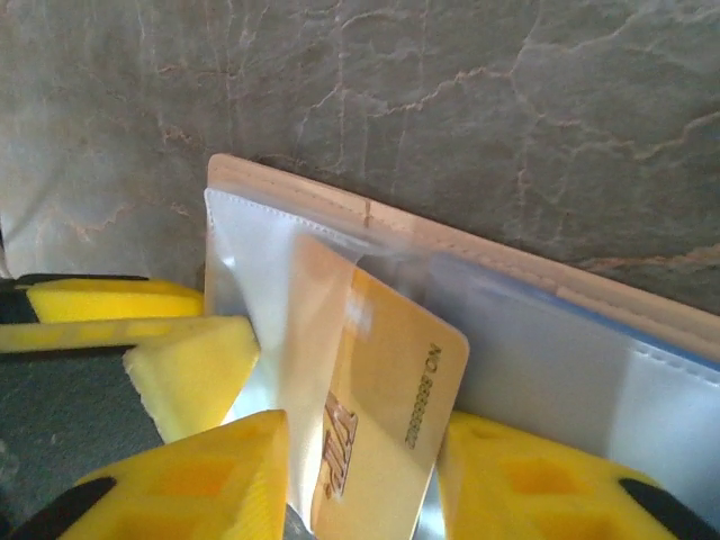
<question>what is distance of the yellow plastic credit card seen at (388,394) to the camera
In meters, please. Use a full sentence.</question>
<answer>In camera coordinates, the yellow plastic credit card seen at (388,394) has a depth of 0.092 meters.</answer>
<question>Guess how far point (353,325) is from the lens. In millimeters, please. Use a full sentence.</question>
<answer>From the viewpoint of this photo, point (353,325) is 99 millimeters away.</answer>
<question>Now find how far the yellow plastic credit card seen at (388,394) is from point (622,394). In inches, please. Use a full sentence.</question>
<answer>In the real scene, point (622,394) and the yellow plastic credit card seen at (388,394) are separated by 1.7 inches, point to point.</answer>
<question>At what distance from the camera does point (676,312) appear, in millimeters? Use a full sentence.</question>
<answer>Point (676,312) has a depth from the camera of 67 millimeters.</answer>
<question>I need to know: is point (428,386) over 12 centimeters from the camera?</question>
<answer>no</answer>
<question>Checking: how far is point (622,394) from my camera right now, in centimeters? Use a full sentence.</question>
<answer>Point (622,394) sits 7.1 centimeters from the camera.</answer>
